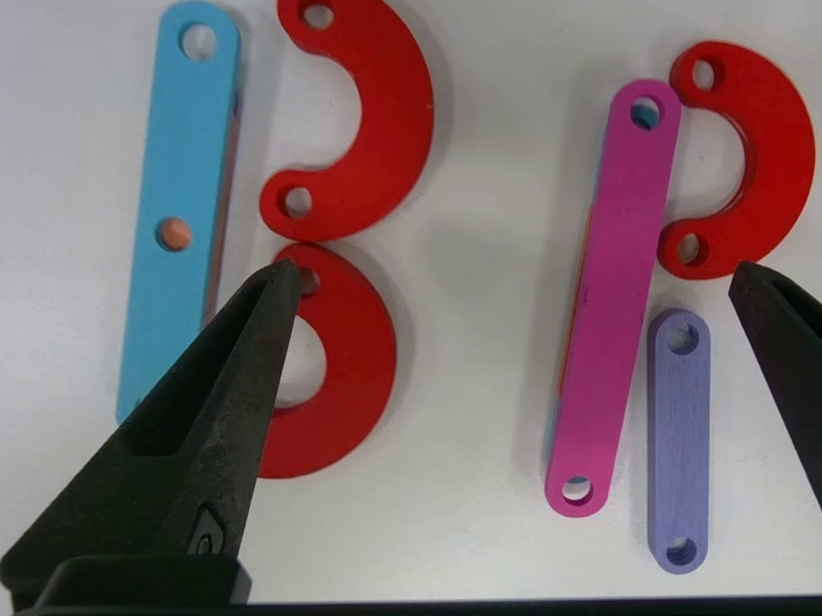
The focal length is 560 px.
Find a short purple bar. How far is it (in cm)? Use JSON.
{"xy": [679, 436], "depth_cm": 17.4}
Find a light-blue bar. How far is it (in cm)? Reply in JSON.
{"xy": [179, 214], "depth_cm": 14.9}
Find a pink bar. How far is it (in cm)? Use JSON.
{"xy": [618, 291], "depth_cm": 16.0}
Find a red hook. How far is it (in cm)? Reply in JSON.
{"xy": [758, 160], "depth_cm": 16.2}
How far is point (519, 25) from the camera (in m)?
0.158
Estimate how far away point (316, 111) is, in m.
0.158
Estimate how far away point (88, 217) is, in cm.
15.7
